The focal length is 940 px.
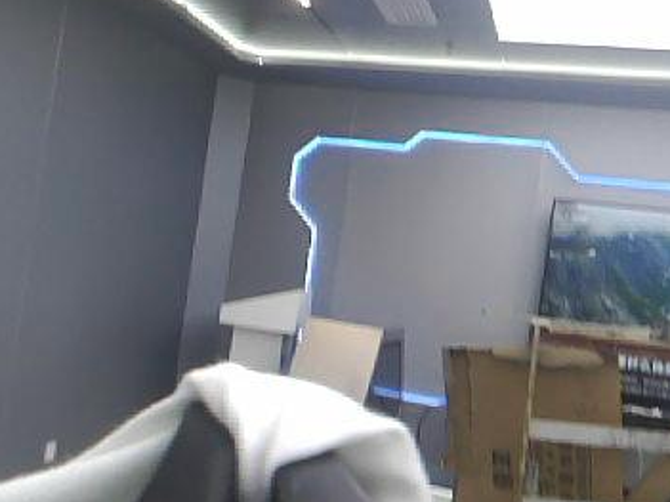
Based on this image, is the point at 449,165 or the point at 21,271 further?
the point at 449,165

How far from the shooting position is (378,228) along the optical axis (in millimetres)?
5699

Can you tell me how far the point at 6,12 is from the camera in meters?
3.816

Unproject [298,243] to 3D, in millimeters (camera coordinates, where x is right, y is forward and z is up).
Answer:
(-229, 5948, 48)

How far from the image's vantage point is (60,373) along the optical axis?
15.731 feet

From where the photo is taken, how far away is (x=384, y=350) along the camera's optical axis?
542.2cm

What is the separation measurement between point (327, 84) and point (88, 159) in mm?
1853

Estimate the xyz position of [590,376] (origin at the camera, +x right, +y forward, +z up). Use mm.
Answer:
(1114, 4336, -551)

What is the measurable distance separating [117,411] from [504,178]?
8.658ft

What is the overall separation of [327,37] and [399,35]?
462 mm

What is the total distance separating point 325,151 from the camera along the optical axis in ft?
19.427

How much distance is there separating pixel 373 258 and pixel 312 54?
4.181 feet

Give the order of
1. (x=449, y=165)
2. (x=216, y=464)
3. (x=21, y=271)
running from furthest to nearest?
(x=449, y=165) > (x=21, y=271) > (x=216, y=464)

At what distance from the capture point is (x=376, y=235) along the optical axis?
569.5 cm

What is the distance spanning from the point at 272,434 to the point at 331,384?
5.220 meters

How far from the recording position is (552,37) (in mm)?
4602

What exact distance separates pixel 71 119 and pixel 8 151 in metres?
0.553

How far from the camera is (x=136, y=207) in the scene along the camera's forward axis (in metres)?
5.320

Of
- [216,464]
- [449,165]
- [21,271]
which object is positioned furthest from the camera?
[449,165]

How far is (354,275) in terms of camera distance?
5.704m

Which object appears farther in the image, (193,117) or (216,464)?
(193,117)

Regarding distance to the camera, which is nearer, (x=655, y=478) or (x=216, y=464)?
(x=216, y=464)

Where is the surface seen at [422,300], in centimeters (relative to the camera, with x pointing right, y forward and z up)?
(50.1, 554.1, -28.5)
